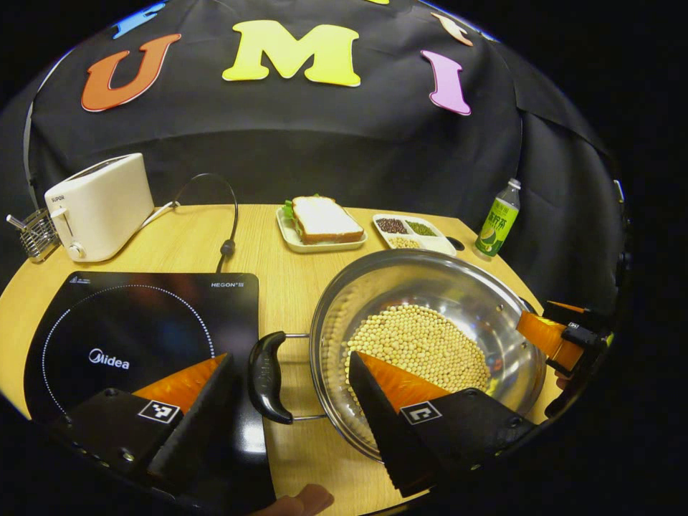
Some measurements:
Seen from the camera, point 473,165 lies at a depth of 0.55 metres.
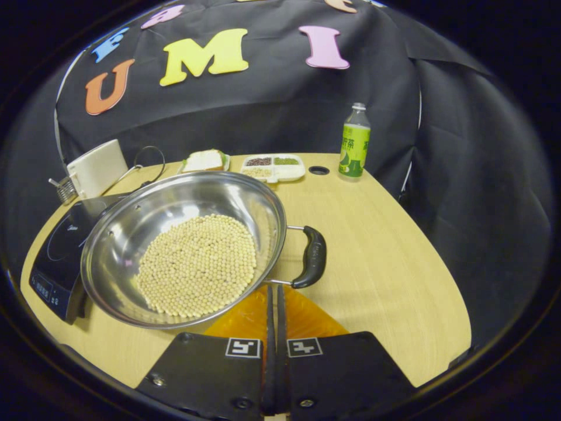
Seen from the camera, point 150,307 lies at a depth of 0.15 metres.
